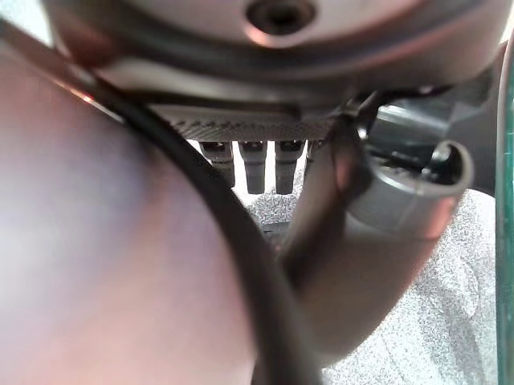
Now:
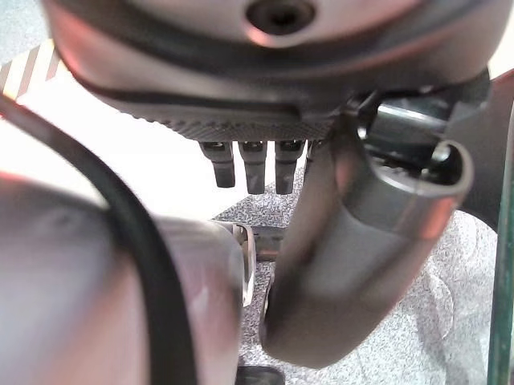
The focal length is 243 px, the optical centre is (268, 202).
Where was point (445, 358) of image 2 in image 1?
[475, 338]
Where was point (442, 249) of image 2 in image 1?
[460, 229]
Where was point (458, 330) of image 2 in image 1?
[485, 309]
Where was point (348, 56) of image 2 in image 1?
on the gripper
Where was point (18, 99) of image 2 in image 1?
hidden
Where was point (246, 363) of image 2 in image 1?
hidden
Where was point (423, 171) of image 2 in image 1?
on the gripper
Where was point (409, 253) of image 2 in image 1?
on the gripper
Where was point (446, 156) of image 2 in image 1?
on the gripper
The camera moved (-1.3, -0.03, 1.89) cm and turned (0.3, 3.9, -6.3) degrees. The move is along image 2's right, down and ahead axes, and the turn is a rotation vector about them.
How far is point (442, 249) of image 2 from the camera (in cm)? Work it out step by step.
Same point in image 1: (460, 229)
Lens distortion: small
Without the rotation = (460, 229) rotated by (-0.3, -3.9, 6.3) degrees = (431, 248)
Disparity in x = 431 − 442 = -11 px
Pixels from centre = 431 − 268 = 163 px
Depth = (focal length × move right − pixels from centre × move ahead) ÷ disparity = (243 × (-1.3) − 163 × 1.89) ÷ (-11) = (-315.9 − 308.07) ÷ (-11) = -623.97 ÷ (-11) = 56.7 cm
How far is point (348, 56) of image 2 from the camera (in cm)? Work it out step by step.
Same point in image 1: it moves with the camera, so can't triangulate
Estimated depth ≈ 5.1 cm
